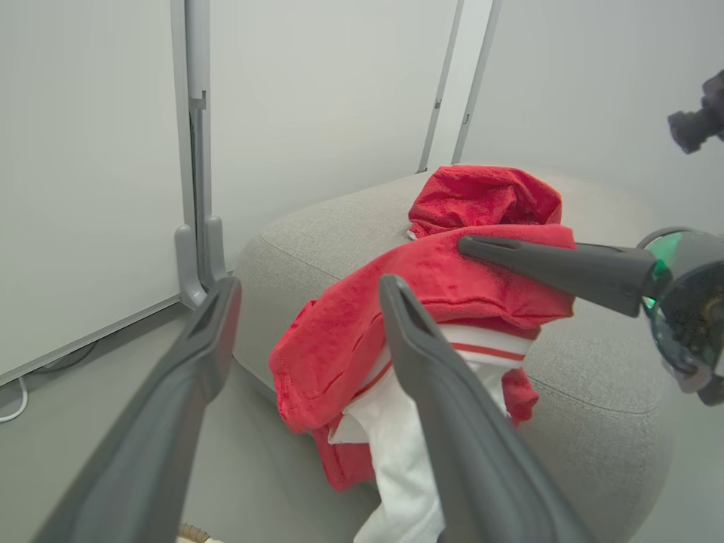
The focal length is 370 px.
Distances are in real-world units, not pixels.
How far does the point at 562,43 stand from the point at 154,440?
4.763ft

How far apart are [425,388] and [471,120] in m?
1.482

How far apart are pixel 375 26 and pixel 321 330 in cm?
102.3

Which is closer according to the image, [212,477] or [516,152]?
[212,477]

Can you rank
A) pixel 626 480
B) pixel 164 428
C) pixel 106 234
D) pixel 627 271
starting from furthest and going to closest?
pixel 106 234 > pixel 626 480 > pixel 627 271 > pixel 164 428

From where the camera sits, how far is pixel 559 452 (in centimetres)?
34.1

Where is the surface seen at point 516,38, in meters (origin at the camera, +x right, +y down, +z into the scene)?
(0.500, -0.752, 1.207)

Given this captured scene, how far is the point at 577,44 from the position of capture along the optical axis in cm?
112.2

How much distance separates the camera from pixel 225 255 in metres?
0.874

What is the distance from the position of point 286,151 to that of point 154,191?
1.170 feet

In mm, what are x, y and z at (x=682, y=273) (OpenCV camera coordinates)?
(114, 1, 140)

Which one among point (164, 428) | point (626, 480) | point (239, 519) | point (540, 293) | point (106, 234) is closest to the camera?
point (164, 428)

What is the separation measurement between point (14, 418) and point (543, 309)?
805 millimetres

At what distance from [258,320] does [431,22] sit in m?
1.151

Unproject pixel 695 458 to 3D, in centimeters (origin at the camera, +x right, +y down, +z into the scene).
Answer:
(60.7, 34.1, 71.4)

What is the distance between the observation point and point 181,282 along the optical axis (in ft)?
2.584

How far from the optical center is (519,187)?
0.456 metres

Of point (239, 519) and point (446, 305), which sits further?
point (239, 519)

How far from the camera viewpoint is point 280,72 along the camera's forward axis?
78.6cm

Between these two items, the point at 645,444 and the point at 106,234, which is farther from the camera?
the point at 106,234

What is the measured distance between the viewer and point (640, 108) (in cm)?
109.6

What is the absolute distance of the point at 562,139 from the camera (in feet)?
4.047

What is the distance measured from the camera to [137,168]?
60.7cm
